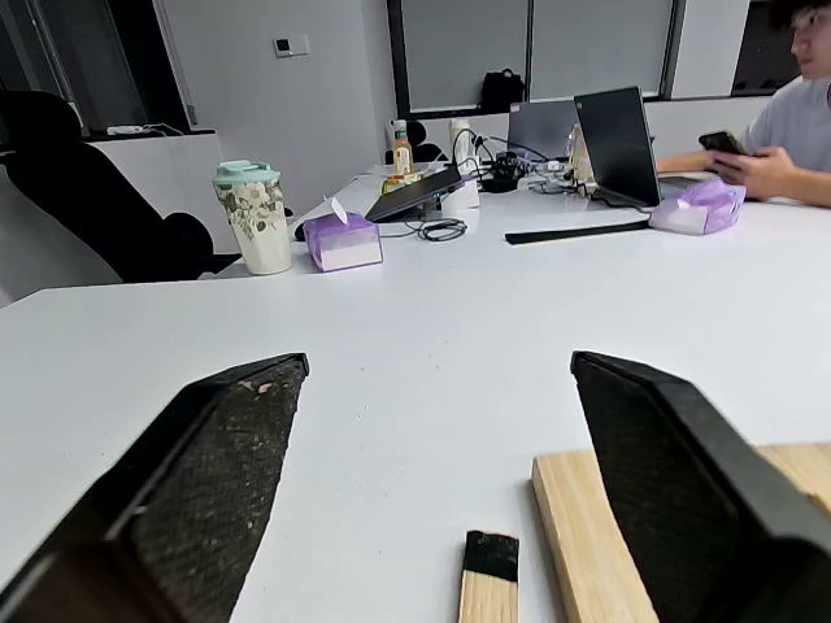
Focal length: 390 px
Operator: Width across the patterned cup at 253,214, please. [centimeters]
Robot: ~7.2 cm.
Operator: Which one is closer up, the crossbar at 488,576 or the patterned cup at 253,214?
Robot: The crossbar.
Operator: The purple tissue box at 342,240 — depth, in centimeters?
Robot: ~54.8 cm.
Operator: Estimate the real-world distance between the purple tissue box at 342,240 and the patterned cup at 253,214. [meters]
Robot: ~0.115 m.
